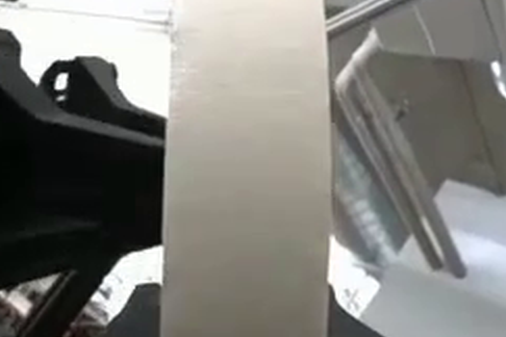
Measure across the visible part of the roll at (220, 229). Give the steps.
Physical span ≈ 2.0 cm
Endpoints: (162, 228), (329, 232)
Span in pixels = √((329 − 162)² + (232 − 228)²) = 167 px
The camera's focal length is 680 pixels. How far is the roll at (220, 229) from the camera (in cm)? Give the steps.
Depth = focal length × physical span / span in pixels = 680 × 2.0 / 167 = 8.1 cm
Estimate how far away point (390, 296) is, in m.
3.685
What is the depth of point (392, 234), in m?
3.753
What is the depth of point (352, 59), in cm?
299.0
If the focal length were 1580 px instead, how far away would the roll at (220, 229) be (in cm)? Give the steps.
Depth = focal length × physical span / span in pixels = 1580 × 2.0 / 167 = 18.9 cm
